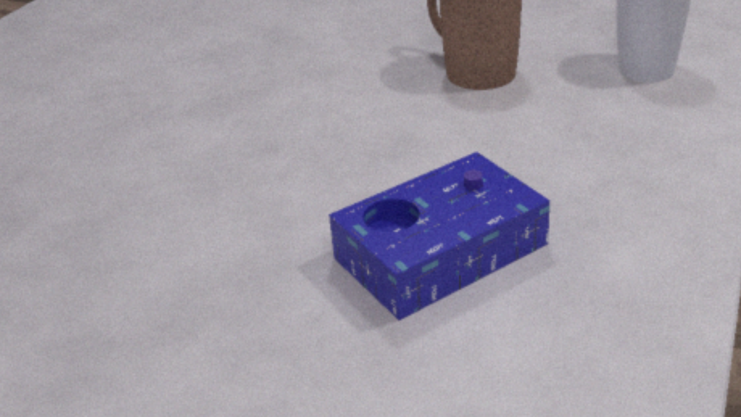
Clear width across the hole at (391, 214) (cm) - 3.9cm
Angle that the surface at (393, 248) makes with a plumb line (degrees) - 90 deg
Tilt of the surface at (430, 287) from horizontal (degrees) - 90 deg
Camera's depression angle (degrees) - 35 deg
